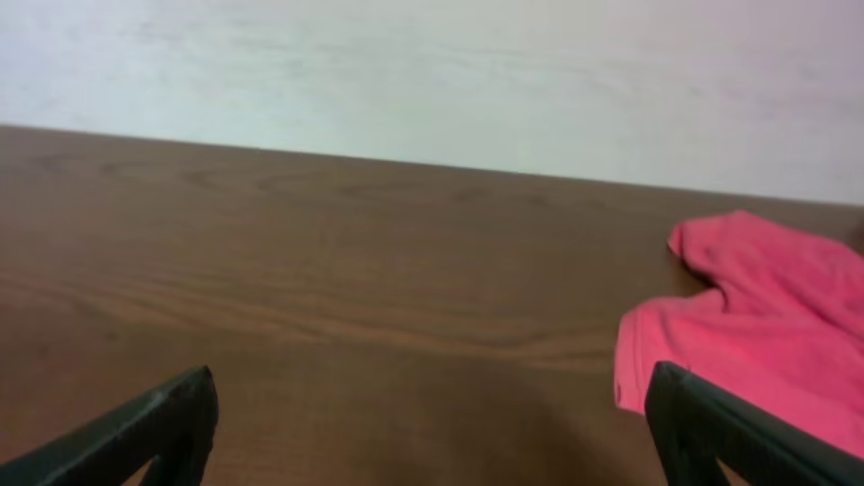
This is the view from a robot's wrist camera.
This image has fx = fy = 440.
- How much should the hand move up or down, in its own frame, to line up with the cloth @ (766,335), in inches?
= 5.1 down
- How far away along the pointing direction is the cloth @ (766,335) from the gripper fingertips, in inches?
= 7.9
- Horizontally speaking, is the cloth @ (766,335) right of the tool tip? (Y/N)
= Y
